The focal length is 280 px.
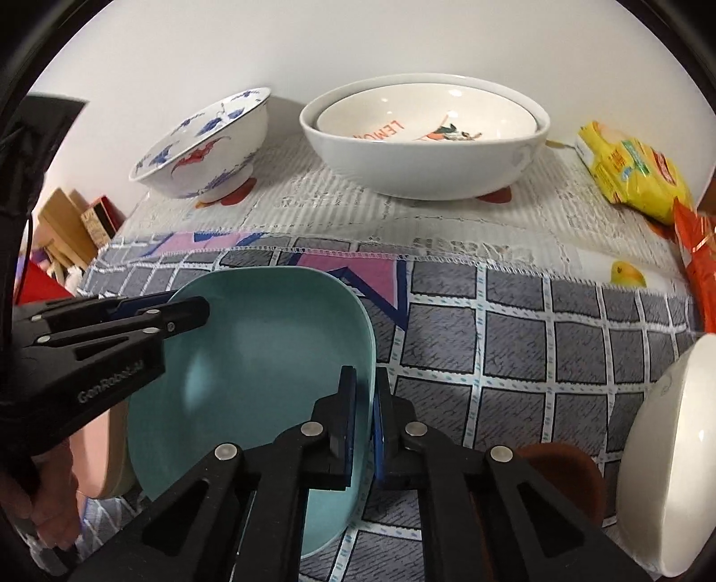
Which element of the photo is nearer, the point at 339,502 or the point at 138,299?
the point at 339,502

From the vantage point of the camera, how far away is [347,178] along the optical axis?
183 mm

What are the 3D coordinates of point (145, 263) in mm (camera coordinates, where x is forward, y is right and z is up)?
(197, -206, 39)

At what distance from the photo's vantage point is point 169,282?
17.1 centimetres

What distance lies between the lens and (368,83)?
215 mm

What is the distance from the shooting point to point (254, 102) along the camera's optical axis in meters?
0.243

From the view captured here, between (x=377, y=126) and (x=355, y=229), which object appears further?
(x=377, y=126)

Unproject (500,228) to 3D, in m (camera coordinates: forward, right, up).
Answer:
(0.162, 0.090, 0.050)

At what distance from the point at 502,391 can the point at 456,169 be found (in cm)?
11.8

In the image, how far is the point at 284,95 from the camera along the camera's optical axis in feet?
0.846

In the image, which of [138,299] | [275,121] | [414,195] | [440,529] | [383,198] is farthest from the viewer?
[275,121]

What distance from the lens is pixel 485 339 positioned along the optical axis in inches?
5.03

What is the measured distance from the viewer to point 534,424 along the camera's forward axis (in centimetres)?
10.5

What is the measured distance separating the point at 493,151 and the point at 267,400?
17.7cm

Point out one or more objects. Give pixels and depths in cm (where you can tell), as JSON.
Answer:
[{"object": "white bowl", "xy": [666, 451]}, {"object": "blue-bird bowl", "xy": [206, 143], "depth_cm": 17.0}, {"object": "brown dish", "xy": [559, 470], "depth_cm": 8.4}, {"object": "pink plate", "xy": [104, 451]}, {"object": "teal square plate", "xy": [250, 367], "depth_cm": 13.8}]

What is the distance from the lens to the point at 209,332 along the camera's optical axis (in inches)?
5.70

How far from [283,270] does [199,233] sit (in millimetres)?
139

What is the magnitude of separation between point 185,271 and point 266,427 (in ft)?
0.416
